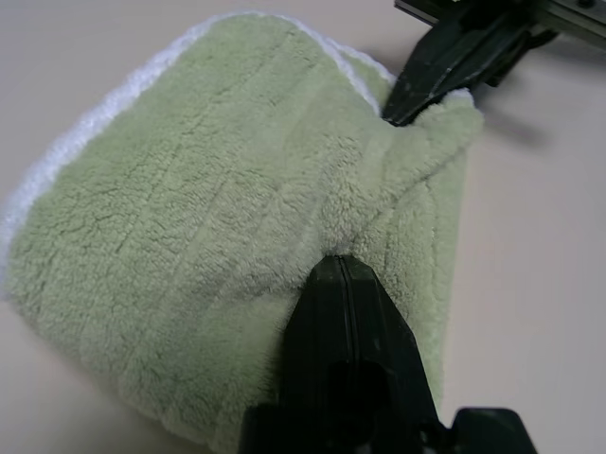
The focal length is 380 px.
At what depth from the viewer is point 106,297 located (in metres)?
0.145

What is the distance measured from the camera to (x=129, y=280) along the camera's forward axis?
147 millimetres

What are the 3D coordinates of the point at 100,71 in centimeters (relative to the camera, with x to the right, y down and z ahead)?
(-11.6, -9.3, 21.2)

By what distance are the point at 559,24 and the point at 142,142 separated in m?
0.189

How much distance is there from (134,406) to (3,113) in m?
0.158

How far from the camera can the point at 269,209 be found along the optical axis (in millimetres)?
161

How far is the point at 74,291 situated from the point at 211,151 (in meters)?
0.080

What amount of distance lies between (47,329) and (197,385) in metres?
0.063

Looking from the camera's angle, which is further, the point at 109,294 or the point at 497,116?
the point at 497,116

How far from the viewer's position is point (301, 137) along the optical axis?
0.594 ft

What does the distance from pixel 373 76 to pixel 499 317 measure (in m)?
0.171

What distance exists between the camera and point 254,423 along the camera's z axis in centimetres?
8.4

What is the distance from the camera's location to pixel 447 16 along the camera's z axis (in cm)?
16.4

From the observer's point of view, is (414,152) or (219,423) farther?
(414,152)

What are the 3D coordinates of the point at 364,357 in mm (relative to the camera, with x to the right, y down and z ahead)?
(17, 36, 107)

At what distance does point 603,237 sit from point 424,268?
0.241ft

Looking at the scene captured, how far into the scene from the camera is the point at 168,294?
0.480ft

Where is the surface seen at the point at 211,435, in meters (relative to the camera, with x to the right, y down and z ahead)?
(-0.033, 0.074, 0.136)

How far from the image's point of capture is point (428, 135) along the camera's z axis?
196 millimetres

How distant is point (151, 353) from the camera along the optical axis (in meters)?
0.141
